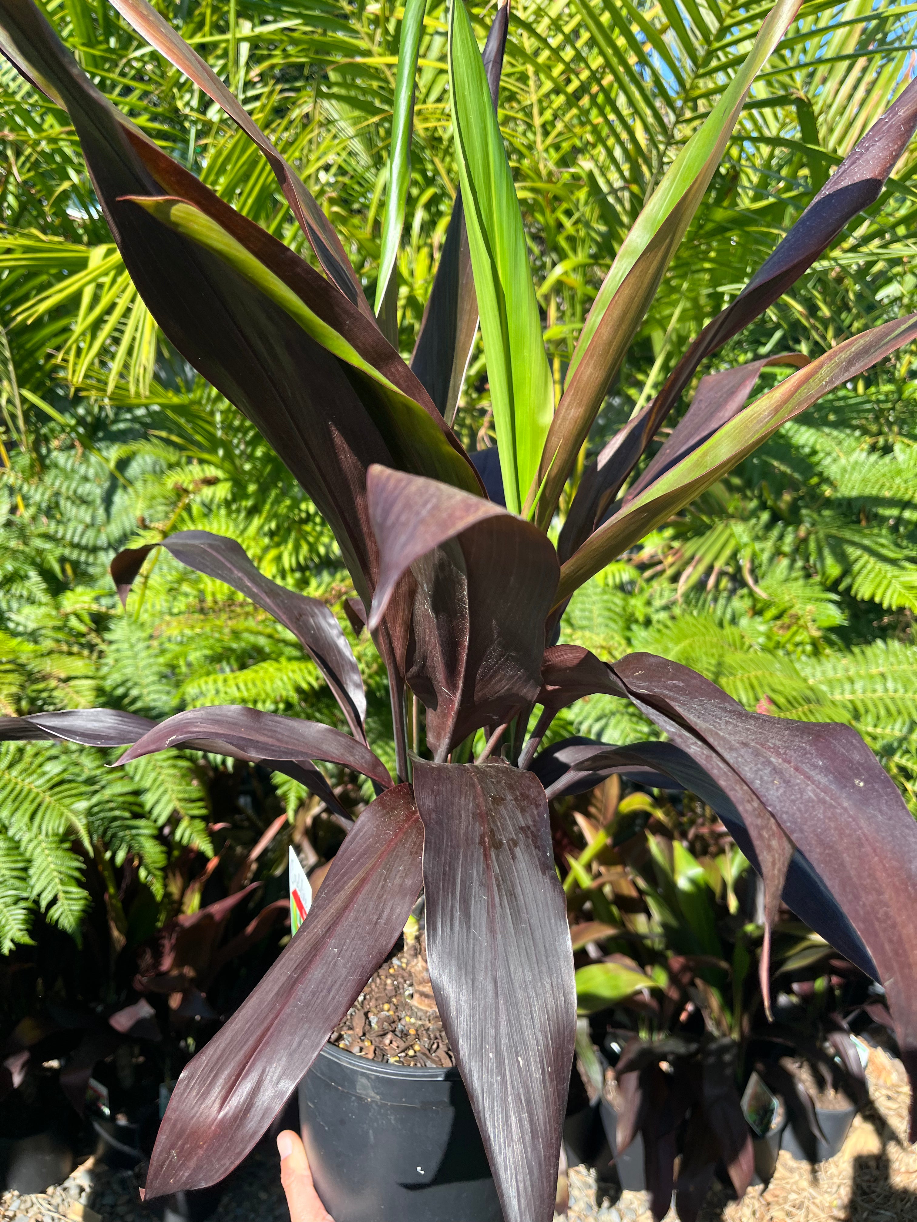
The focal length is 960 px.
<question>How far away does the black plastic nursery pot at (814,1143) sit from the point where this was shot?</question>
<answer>121.8 cm</answer>
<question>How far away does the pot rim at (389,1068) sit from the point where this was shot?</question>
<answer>73.8 cm</answer>
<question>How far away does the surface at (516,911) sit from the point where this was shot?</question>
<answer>55.9 cm</answer>
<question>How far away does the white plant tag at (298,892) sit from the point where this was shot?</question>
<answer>79.0 cm</answer>
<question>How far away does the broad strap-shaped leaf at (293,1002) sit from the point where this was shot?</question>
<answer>56.5 cm</answer>
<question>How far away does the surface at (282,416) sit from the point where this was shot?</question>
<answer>60.0 cm</answer>
